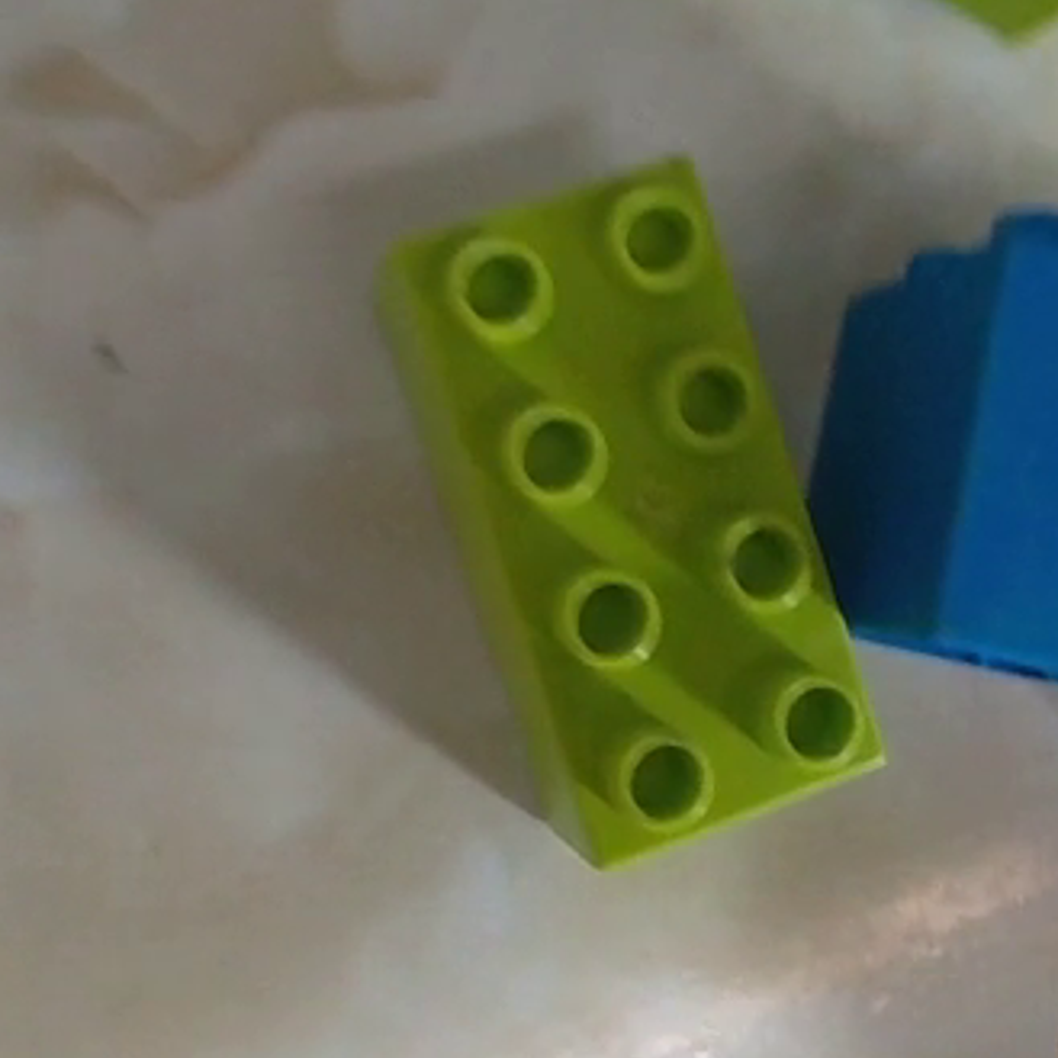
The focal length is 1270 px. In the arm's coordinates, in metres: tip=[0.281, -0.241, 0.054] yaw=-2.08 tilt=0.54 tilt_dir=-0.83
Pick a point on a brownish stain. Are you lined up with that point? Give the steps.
Brownish stain: at (229, 11)
Going straight down, the gripper lands at: (363, 861)
Error right in the image ≈ -0.016 m
Error up in the image ≈ 0.091 m
Image right, in the arm's axes = (cos(yaw), sin(yaw)) = (cos(-2.08), sin(-2.08)) = (-0.487, -0.873)
Image up, in the arm's axes = (-sin(yaw), cos(yaw)) = (0.873, -0.487)
Move = error right × image right + error up × image up = -0.016 × (-0.487, -0.873) + 0.091 × (0.873, -0.487) = (0.087, -0.030) m
New position = tip + move = (0.281, -0.241) + (0.087, -0.030) = (0.368, -0.271) m
Length of the move = √(0.087² + (-0.030)²) = 0.092 m
Lined up (within 0.02 m)? 0.092 ≥ 0.02, so no
